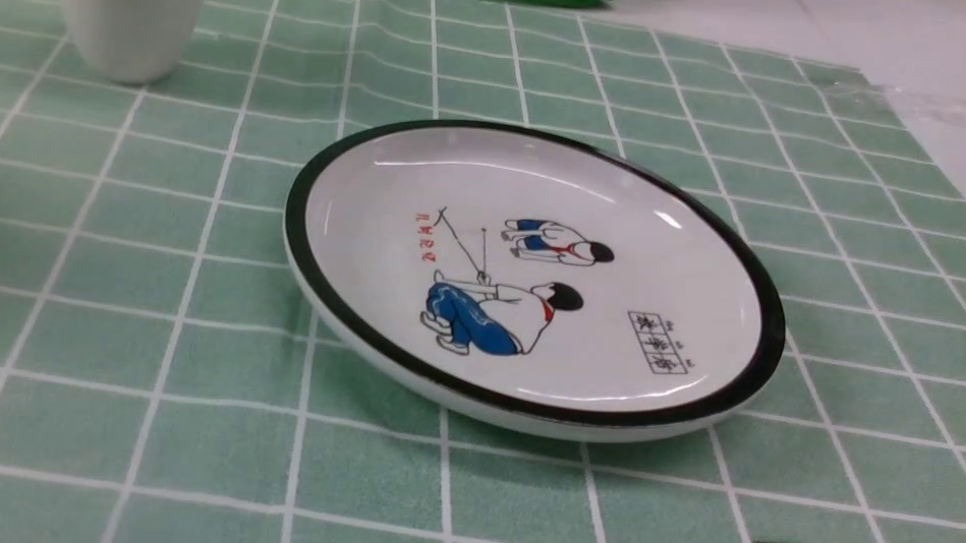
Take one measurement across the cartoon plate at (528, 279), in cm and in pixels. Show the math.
True span ≈ 18.5 cm
Edges: (287, 205), (778, 358)
Span in the image = sqrt((778 - 287)^2 + (358 - 205)^2) = 514 px
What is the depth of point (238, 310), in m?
0.333
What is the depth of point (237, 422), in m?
0.293
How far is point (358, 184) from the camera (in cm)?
38.3
